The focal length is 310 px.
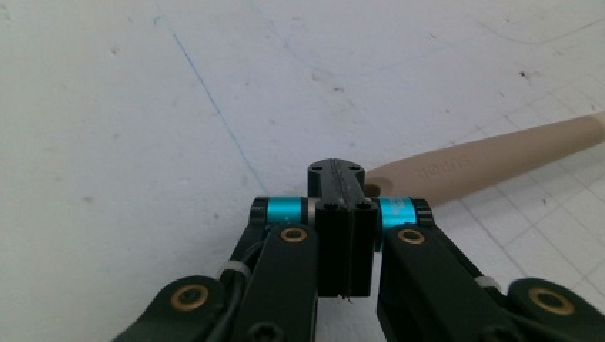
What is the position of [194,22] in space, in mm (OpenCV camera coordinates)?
(-64, -89, 184)

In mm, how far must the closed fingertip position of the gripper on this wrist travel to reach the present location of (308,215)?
32

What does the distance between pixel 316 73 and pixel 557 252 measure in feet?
0.44

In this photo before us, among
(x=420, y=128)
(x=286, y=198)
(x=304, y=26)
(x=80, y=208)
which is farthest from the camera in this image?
(x=304, y=26)

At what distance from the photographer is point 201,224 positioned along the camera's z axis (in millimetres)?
115

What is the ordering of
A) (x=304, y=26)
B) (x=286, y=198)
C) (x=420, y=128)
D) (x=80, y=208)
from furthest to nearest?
(x=304, y=26), (x=420, y=128), (x=80, y=208), (x=286, y=198)

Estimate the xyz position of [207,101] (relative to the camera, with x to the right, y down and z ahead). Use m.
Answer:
(-0.045, -0.033, 0.149)

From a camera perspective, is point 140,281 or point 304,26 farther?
point 304,26

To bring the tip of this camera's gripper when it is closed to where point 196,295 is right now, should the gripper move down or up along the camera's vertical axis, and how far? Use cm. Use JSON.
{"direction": "down", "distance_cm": 1.6}

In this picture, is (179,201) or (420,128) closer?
(179,201)

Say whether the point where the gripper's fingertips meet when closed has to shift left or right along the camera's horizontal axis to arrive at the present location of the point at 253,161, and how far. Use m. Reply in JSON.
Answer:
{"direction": "left", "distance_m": 0.031}

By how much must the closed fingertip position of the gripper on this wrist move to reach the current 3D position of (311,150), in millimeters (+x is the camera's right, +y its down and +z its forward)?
(-6, -15, 26)

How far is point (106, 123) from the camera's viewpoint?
0.14m

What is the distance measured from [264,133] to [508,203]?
0.11 meters

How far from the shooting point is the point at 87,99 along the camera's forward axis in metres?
0.14

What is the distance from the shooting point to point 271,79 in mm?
162

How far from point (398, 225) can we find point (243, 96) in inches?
4.19

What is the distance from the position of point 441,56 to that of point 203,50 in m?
0.14

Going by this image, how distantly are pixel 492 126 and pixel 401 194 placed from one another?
0.09 meters

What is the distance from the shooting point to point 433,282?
0.187 ft

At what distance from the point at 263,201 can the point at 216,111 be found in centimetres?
7.6

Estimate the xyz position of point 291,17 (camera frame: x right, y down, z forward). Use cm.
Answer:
(-0.6, -9.7, 19.5)

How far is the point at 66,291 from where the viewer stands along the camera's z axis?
98 mm

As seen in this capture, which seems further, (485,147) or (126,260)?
(485,147)

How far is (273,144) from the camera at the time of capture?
13.8 cm

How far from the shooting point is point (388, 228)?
8.0 cm

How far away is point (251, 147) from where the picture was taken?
136mm
